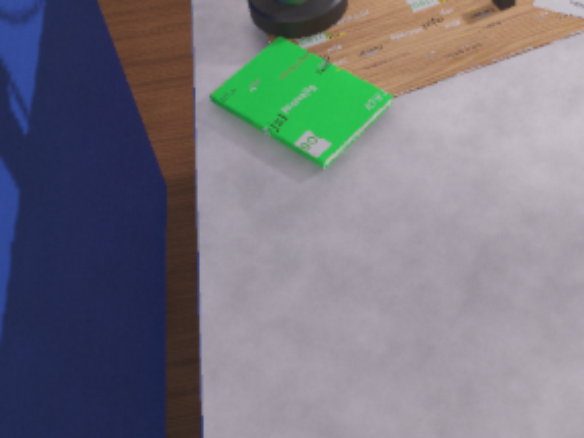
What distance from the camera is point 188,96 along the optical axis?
2.48 meters

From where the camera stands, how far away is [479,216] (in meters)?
1.03

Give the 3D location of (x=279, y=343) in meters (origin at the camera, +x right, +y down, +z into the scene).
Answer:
(-0.011, 0.121, 0.971)

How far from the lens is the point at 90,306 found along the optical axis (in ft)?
5.03

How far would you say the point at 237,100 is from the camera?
116.3 centimetres

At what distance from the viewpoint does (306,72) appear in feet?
3.86

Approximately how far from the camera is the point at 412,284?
3.246ft

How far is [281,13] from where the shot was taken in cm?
121.2

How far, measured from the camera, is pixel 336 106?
1134 mm

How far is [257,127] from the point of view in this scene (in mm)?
1142
